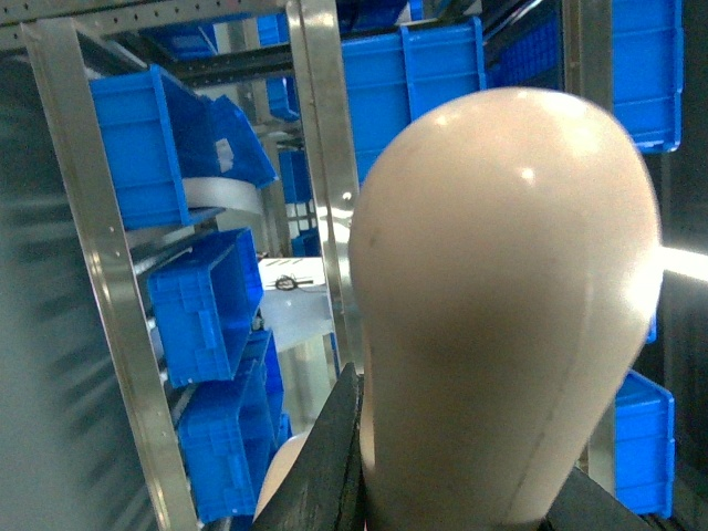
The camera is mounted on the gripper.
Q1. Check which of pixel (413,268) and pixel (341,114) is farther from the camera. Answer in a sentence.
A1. I think pixel (341,114).

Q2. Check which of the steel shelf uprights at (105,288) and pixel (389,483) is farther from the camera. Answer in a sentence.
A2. I think the steel shelf uprights at (105,288).

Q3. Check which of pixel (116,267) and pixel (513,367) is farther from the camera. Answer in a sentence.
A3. I think pixel (116,267).

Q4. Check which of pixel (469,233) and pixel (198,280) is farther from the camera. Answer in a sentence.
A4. I think pixel (198,280).

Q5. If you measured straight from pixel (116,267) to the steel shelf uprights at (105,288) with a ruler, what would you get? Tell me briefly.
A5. Somewhere around 5.8 cm.

